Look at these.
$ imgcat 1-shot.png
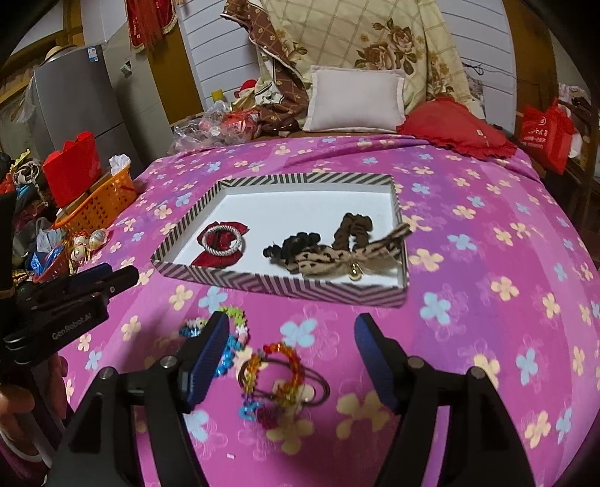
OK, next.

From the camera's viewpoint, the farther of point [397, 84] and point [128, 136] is point [128, 136].
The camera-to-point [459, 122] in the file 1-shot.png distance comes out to 44.7 centimetres.
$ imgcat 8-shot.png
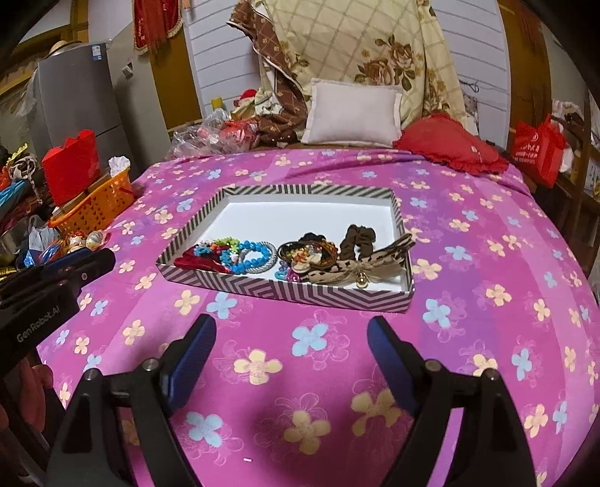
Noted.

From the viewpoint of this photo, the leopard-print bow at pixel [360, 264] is 25.0 centimetres away.
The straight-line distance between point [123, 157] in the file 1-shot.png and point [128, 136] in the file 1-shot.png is 88.5 centimetres.
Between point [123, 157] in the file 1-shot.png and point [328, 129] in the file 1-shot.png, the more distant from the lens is point [328, 129] in the file 1-shot.png.
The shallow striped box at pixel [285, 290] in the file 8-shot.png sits 23.5 centimetres from the camera.
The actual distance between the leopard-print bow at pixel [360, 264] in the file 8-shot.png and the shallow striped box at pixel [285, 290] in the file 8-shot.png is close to 8.9 centimetres.
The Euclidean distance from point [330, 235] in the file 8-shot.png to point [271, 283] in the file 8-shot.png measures 13.5 centimetres.
